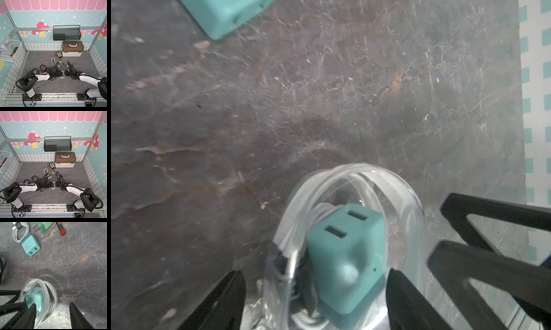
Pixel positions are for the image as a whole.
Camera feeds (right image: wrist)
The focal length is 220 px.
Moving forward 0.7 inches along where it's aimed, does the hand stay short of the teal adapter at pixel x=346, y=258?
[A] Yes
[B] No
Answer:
[B]
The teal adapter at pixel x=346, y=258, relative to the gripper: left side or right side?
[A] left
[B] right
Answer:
[B]
